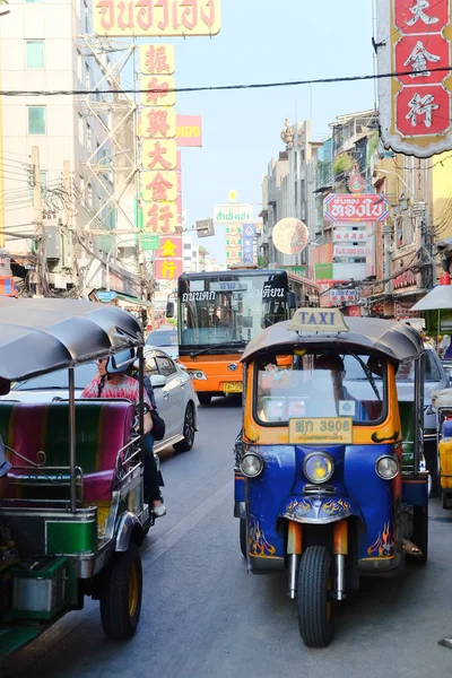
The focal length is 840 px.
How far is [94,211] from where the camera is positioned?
44.9m

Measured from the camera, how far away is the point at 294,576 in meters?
5.13

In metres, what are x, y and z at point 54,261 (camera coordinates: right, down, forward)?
(-6.03, -2.73, 29.56)

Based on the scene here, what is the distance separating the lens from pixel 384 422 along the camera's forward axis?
5492 millimetres

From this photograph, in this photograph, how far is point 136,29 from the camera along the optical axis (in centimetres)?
3728

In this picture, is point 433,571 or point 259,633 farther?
point 433,571

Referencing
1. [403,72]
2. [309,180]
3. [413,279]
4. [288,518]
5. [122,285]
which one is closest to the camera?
[288,518]

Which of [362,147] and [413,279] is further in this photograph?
[362,147]

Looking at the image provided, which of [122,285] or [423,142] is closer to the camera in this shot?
[423,142]

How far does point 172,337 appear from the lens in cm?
2873

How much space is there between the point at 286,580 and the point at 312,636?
1.49 meters

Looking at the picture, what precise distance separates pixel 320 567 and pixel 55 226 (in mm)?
24713

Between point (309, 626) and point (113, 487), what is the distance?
1.45 meters

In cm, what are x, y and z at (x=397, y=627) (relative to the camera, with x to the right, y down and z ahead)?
(110, 185, 539)

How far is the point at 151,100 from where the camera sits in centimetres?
3847

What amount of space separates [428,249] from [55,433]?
26.8m

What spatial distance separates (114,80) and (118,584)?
133ft

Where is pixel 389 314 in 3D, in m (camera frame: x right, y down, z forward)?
(9.33, -1.39, 47.94)

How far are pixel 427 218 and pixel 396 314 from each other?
12333 millimetres

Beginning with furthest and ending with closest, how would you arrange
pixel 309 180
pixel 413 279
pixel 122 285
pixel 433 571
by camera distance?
pixel 309 180
pixel 122 285
pixel 413 279
pixel 433 571

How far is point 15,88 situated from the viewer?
4088 centimetres

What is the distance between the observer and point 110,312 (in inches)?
219

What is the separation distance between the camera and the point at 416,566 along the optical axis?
680cm
